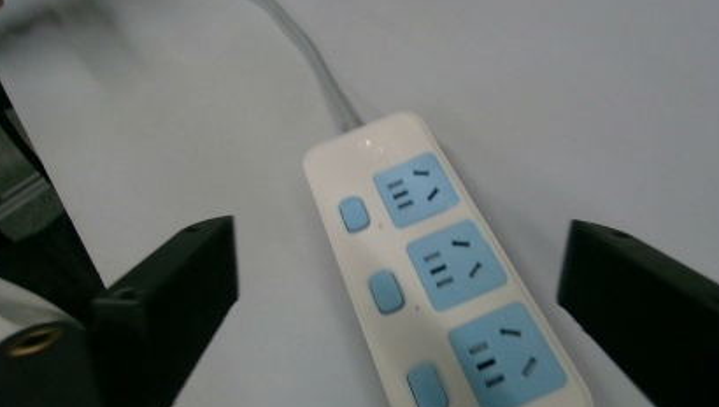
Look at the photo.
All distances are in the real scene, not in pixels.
### What is the direct line distance between the spot at [442, 260] and the spot at [646, 276]?
They're about 10.0 cm apart.

### Out of the spot at [260, 214] and the spot at [388, 323], which one is the farther away?
The spot at [260, 214] is more distant.

### Which one is farther, camera-wise: the spot at [646, 276] or the spot at [565, 23]?
The spot at [565, 23] is further away.

### the depth at the spot at [442, 260]?
16.9 cm from the camera.

### How much distance separates the camera from the spot at [360, 144]?
It's roughly 20.6 cm from the lens.

### From the camera, how far is the spot at [565, 139]?
That's 21.8 cm.

